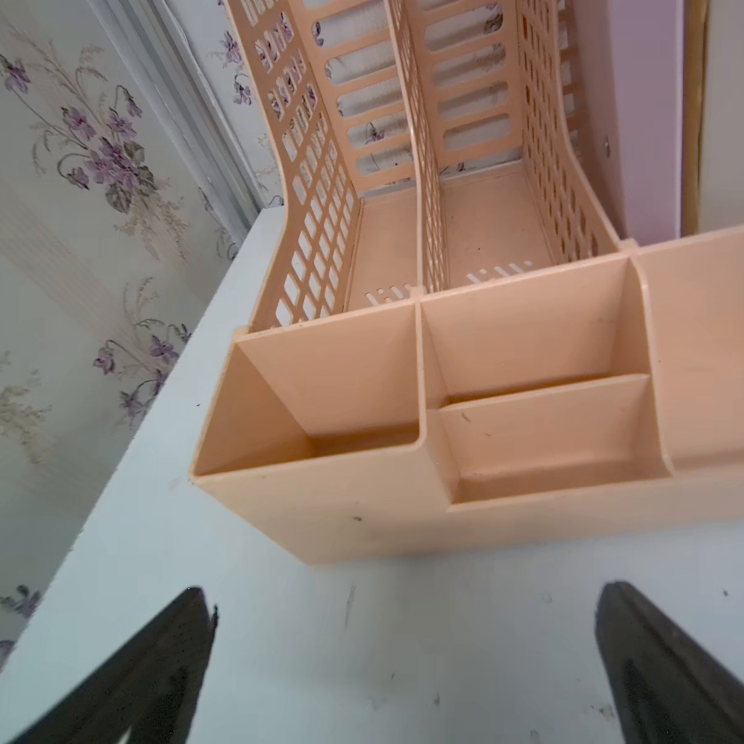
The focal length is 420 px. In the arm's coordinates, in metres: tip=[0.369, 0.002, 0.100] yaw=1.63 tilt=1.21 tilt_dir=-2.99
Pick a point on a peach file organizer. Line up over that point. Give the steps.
Peach file organizer: at (528, 420)
Going straight down, the gripper lands at: (465, 671)
Offset right in the image ≈ 0.038 m
Offset up in the image ≈ 0.072 m
Image right, in the arm's axes = (cos(yaw), sin(yaw)) = (cos(1.63), sin(1.63)) = (-0.059, 0.998)
Image up, in the arm's axes = (-sin(yaw), cos(yaw)) = (-0.998, -0.059)
Move = offset right × image right + offset up × image up = 0.038 × (-0.059, 0.998) + 0.072 × (-0.998, -0.059) = (-0.074, 0.034) m
Goal = tip + move = (0.369, 0.002) + (-0.074, 0.034) = (0.295, 0.036) m
Distance to move = √((-0.074)² + 0.034²) = 0.081 m
Lined up before moving (within 0.02 m)? 0.081 ≥ 0.02, so no
